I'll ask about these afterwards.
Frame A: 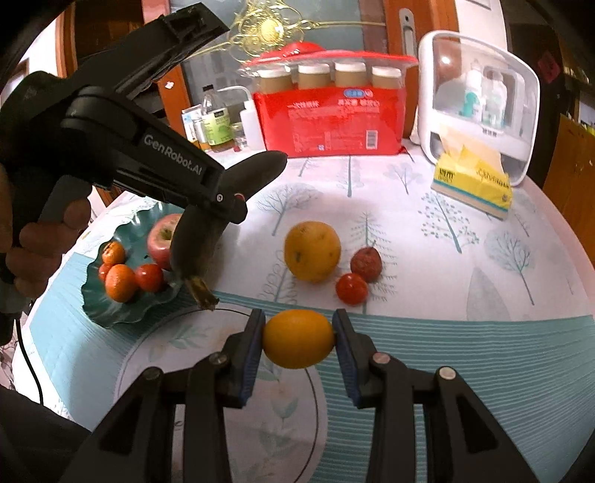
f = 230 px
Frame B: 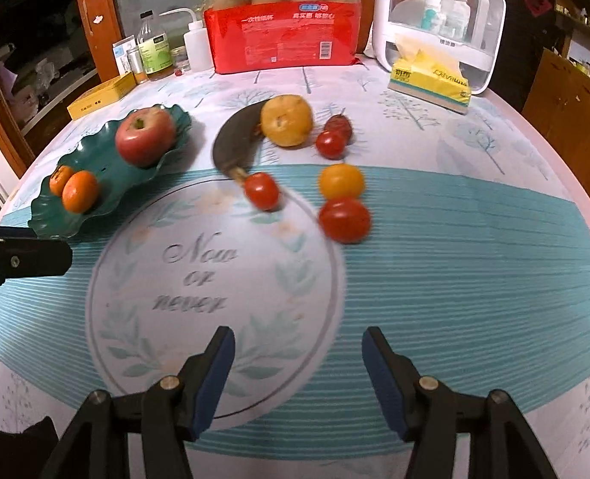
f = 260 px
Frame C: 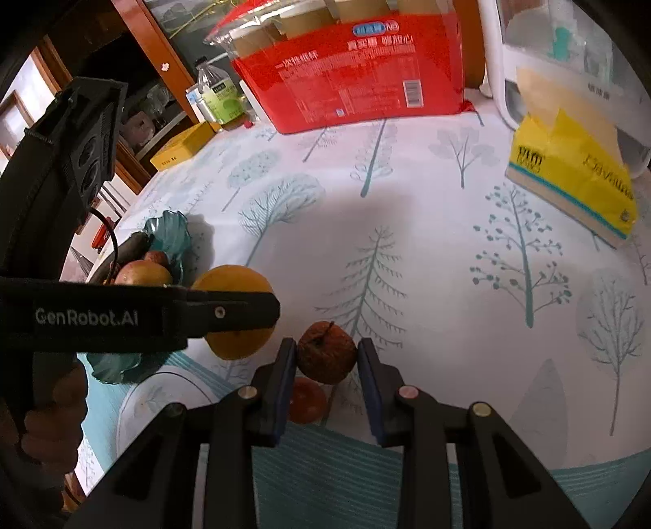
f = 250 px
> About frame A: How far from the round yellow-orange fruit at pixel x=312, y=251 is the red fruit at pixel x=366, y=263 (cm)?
5.0 cm
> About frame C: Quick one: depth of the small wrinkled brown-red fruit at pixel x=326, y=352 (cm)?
10.8 cm
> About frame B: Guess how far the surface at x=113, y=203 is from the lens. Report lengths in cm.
21.4 cm
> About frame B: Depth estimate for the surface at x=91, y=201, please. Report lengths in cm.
20.2 cm
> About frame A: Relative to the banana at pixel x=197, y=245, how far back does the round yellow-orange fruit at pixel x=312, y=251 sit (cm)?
4.8 cm
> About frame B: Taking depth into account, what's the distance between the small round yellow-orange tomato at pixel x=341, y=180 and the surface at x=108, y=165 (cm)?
28.4 cm
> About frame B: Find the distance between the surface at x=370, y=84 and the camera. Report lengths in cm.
37.6 cm
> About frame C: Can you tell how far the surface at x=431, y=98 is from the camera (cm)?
22.9 cm
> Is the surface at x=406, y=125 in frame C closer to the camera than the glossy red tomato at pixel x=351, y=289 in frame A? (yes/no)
no
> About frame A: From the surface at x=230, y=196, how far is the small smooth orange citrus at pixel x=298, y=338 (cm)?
10.7 cm
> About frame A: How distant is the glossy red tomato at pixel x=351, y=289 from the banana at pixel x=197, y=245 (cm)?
12.2 cm
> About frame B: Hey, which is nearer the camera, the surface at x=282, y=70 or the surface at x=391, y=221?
the surface at x=391, y=221
